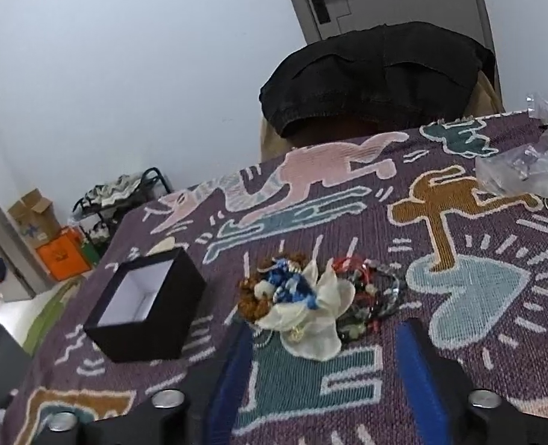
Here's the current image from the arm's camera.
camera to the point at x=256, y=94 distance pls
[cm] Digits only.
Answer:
180.3
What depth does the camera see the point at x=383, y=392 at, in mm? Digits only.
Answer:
239
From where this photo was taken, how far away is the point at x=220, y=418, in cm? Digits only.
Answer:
8.0
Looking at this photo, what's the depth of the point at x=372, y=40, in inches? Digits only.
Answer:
28.2
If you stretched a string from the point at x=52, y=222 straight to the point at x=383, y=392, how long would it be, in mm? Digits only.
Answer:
2767
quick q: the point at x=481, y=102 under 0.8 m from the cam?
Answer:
yes
